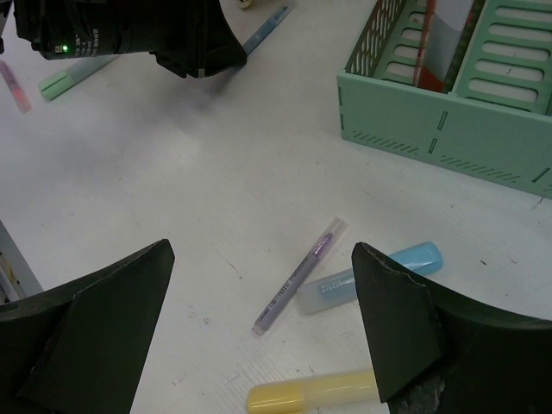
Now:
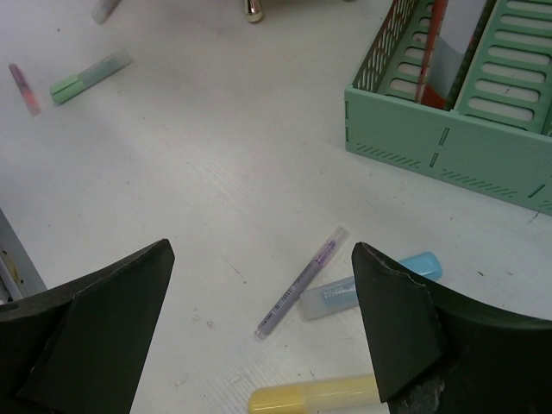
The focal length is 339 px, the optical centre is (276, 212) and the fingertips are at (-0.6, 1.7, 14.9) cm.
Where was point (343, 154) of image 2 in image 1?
[339, 143]
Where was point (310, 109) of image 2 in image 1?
[304, 97]
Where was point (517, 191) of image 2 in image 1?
[520, 176]
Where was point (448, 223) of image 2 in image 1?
[449, 211]
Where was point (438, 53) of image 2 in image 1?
[434, 32]
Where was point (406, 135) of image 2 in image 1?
[403, 121]
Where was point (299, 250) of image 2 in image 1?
[296, 243]
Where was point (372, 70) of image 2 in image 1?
[366, 53]
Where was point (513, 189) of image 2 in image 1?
[516, 174]
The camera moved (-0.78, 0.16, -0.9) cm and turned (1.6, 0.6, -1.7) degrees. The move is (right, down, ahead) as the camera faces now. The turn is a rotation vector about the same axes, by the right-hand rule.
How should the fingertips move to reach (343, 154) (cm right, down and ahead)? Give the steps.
Match in image 1: (339, 143)
Lens distortion: small
Without the rotation = (339, 143) rotated by (-1.6, -0.6, 1.7) degrees = (337, 155)
Disparity in x = 337 - 343 = -6 px, too small to triangulate
Estimated depth ≈ 34.3 cm
Right of the camera = (x - centre x) · depth / focal length = (343 - 276) · 34.3 / 339 = 6.8 cm
Down from the camera = (y - centre y) · depth / focal length = (154 - 212) · 34.3 / 339 = -5.9 cm
From the fingertips = (right, down, depth) - fingertips = (6.8, -5.9, 34.3) - (-0.6, 1.7, 14.9) = (7.4, -7.6, 19.4) cm
If I closed now, would that point be between the fingertips? no
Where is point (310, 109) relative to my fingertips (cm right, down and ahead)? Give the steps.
Match in image 1: (304, 97)
Lens distortion: small
Without the rotation = (304, 97) rotated by (-1.6, -0.6, 1.7) degrees = (303, 108)
Disparity in x = 303 - 310 = -7 px, too small to triangulate
Estimated depth ≈ 37.2 cm
Right of the camera = (x - centre x) · depth / focal length = (310 - 276) · 37.2 / 339 = 3.7 cm
Down from the camera = (y - centre y) · depth / focal length = (109 - 212) · 37.2 / 339 = -11.3 cm
From the fingertips = (right, down, depth) - fingertips = (3.7, -11.3, 37.2) - (-0.6, 1.7, 14.9) = (4.3, -13.0, 22.3) cm
If I closed now, would that point be between the fingertips? no
